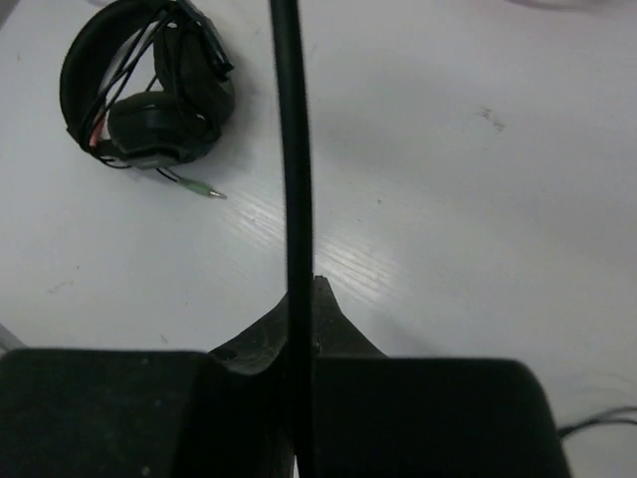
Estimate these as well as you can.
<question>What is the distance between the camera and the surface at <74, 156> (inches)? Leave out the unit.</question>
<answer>15.8</answer>
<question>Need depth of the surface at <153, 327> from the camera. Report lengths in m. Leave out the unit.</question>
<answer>0.348</answer>
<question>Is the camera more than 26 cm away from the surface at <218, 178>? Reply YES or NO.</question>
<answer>YES.</answer>
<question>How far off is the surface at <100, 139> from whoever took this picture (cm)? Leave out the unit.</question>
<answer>35.4</answer>
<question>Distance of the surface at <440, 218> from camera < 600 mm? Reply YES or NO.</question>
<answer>YES.</answer>
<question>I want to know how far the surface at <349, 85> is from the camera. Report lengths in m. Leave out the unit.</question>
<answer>0.353</answer>
